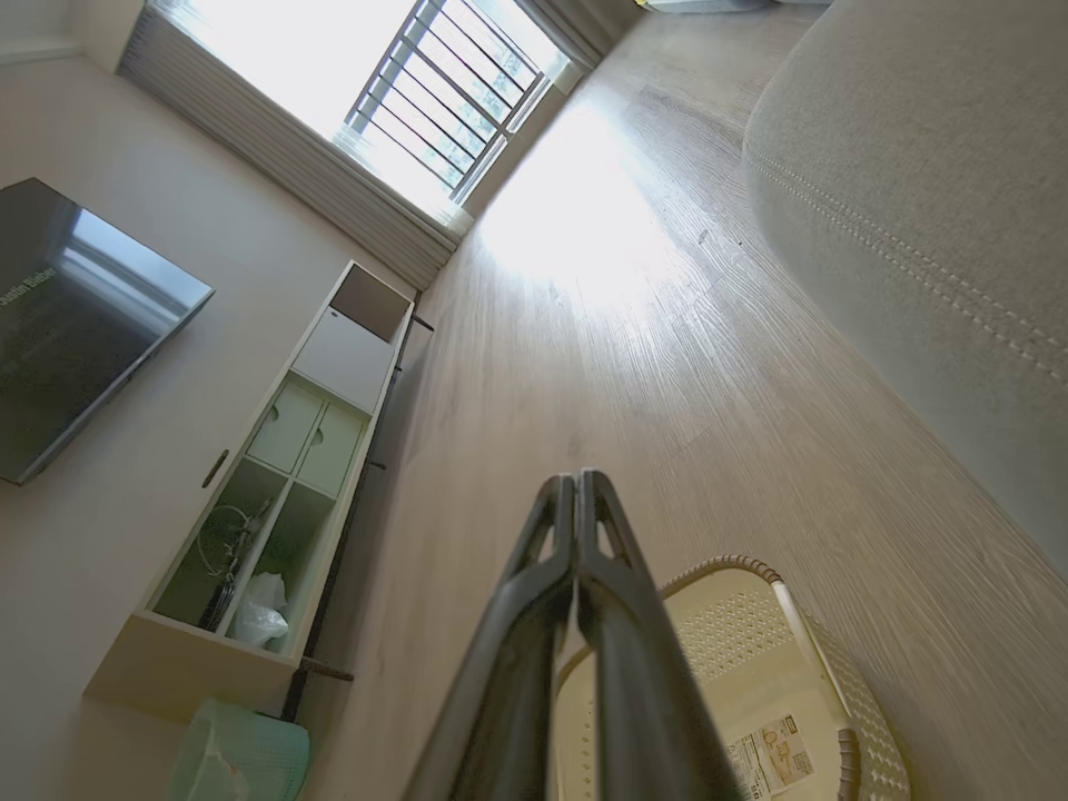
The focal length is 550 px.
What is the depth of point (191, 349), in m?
2.053
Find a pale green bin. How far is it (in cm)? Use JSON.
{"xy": [234, 761], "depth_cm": 115.0}
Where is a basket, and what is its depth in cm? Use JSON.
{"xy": [840, 711], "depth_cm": 33.4}
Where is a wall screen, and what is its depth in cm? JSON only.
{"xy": [5, 323], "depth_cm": 155.2}
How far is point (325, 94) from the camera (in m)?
3.142
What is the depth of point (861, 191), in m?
0.281
